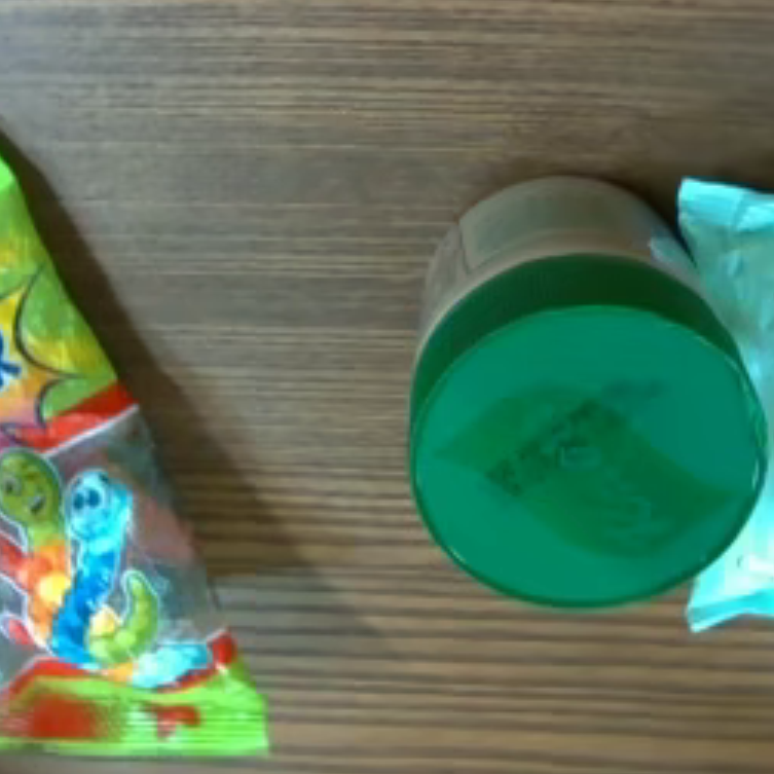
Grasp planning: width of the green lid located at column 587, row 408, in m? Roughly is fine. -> Approximately 0.06 metres
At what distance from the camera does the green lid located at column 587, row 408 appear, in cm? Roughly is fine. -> Approximately 18 centimetres
